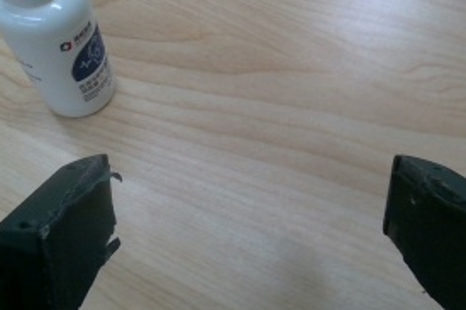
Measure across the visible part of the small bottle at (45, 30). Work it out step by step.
Physical span ≈ 2.8 cm
Edges: (8, 43), (92, 14)
Span in the image = √((92 - 8)² + (43 - 14)²) = 89 px
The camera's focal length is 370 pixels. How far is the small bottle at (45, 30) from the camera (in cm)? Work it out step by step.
Distance = focal length × physical span / span in the image = 370 × 2.8 / 89 = 11.6 cm
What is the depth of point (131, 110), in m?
0.15
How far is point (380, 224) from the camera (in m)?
0.14
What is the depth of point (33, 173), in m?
0.14
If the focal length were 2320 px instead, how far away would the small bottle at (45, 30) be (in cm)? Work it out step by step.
Distance = focal length × physical span / span in the image = 2320 × 2.8 / 89 = 73.0 cm
